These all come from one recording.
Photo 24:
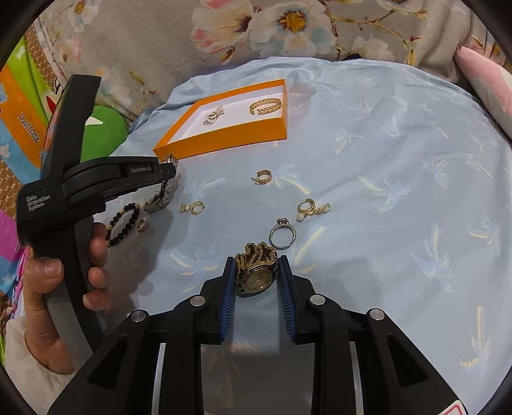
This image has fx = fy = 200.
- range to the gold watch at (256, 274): 11.3cm
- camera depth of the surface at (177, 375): 3.9cm
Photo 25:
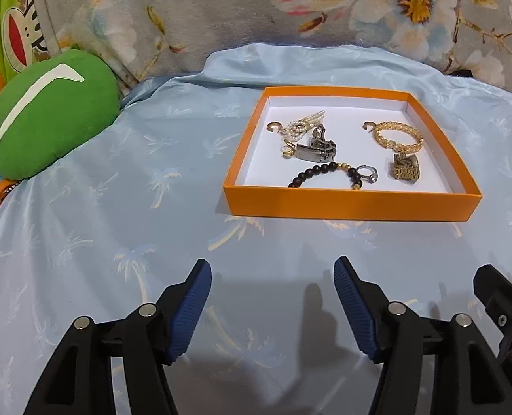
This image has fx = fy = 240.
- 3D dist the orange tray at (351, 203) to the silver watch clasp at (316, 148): 8.5cm
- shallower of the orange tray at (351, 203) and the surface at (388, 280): The surface at (388, 280)
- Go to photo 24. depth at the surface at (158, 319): 6.7cm
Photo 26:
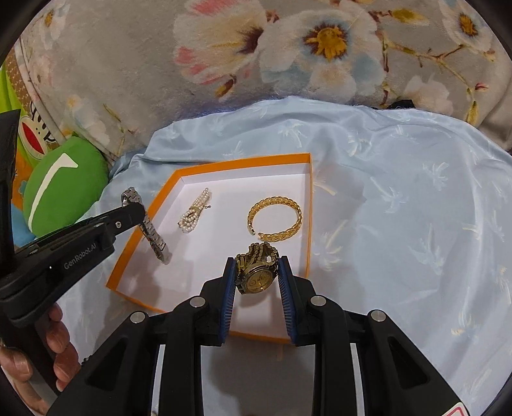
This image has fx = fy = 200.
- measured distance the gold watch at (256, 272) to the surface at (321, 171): 16.9cm
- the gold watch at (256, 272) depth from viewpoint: 11.4cm
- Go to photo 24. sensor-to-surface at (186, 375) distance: 3.9cm
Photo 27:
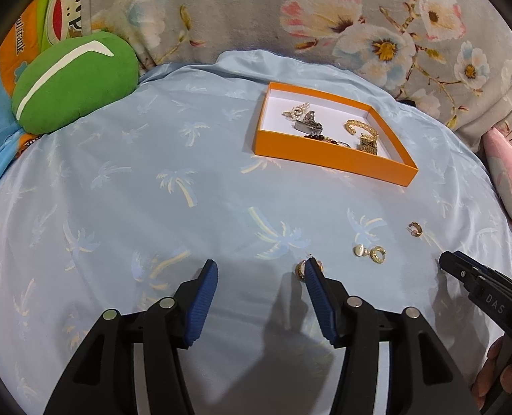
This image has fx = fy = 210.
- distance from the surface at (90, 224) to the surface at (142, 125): 17.4cm
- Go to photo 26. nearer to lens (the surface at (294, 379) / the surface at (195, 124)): The surface at (294, 379)
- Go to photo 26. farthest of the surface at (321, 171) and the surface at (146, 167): The surface at (146, 167)
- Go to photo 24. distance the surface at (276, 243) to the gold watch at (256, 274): 3.8cm
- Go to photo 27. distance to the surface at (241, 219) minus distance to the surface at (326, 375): 7.3cm
